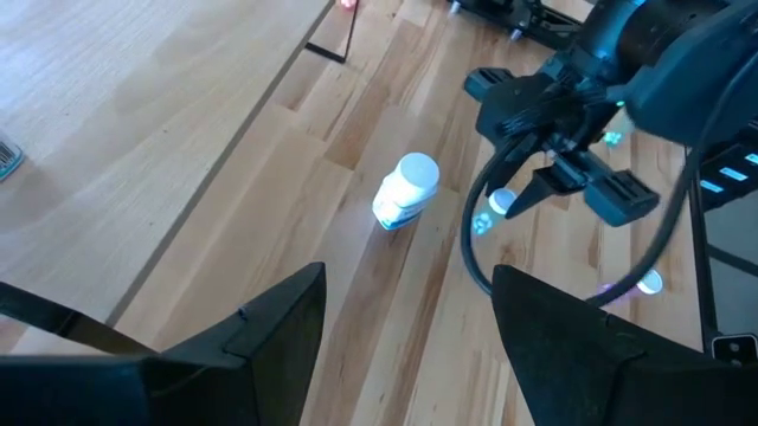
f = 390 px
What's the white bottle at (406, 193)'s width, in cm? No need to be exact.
roughly 4 cm
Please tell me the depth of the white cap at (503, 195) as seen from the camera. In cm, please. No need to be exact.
36 cm from the camera.
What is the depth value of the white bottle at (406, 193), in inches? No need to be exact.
About 14 in from the camera.
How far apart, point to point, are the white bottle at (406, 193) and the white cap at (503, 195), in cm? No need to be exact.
About 9 cm.
